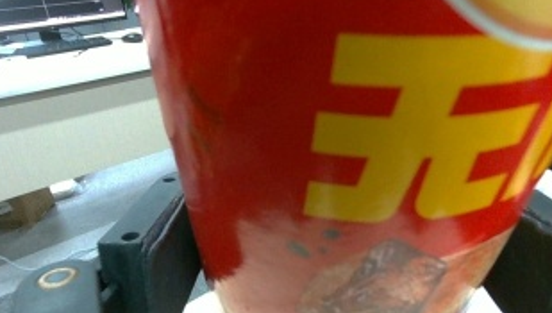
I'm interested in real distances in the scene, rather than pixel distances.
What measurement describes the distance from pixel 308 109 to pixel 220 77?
0.035ft

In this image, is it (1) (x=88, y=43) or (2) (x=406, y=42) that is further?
(1) (x=88, y=43)

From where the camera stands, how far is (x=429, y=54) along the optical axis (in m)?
0.038

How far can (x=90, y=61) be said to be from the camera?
1480 millimetres

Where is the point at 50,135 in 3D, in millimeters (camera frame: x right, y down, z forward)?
(-813, -77, 1459)

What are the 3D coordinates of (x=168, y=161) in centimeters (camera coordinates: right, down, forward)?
(-62.3, 3.3, 231.8)

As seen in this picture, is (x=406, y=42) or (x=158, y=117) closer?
(x=406, y=42)

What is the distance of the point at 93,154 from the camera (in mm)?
1570

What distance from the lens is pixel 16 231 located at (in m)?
1.841

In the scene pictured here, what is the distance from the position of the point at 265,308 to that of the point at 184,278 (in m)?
0.025

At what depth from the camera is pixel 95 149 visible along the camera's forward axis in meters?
1.567

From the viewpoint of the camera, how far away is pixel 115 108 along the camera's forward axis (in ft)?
5.048

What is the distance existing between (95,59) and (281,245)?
1.627 m

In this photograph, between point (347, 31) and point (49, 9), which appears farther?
point (49, 9)

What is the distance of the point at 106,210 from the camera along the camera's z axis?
6.410 ft

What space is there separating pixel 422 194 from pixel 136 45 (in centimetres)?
174.7

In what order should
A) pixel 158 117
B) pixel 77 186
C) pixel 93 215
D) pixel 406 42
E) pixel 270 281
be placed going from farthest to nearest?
pixel 77 186 → pixel 93 215 → pixel 158 117 → pixel 270 281 → pixel 406 42

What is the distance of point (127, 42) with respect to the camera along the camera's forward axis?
5.555 ft

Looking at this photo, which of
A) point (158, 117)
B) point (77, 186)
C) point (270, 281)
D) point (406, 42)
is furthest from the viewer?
point (77, 186)

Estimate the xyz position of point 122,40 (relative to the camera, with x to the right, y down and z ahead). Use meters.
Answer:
(-0.657, -0.498, 1.717)

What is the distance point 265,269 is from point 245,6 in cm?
4.0

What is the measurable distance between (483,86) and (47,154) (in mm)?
1679

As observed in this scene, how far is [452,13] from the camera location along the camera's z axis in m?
0.036
